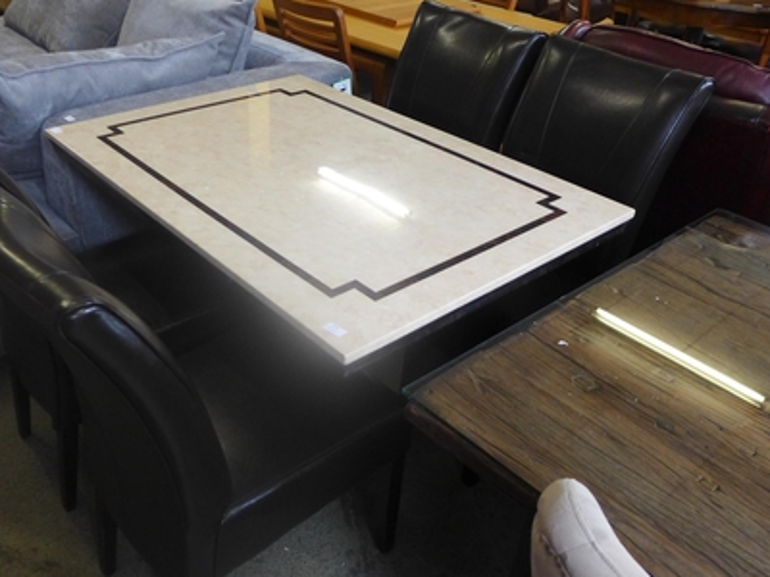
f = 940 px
Operator: From the image, estimate how long the cream marble table top at (337, 227) really is.
A: 2.4 ft
B: 3.9 ft
Robot: B
Operator: Can you measure the sofa cushion at (76, 89) to the cream marble table top at (337, 227)?
A: 3.1 ft
B: 11.3 ft
C: 1.7 ft
D: 6.0 ft
Robot: A
Operator: What distance is the cream marble table top at (337, 227) from the camera at?
A: 9.4 ft
B: 6.2 ft
C: 4.1 ft
Robot: B
Operator: what is distance of the sofa cushion at (76, 89) to the camera
A: 8.0 ft
B: 11.3 ft
Robot: A
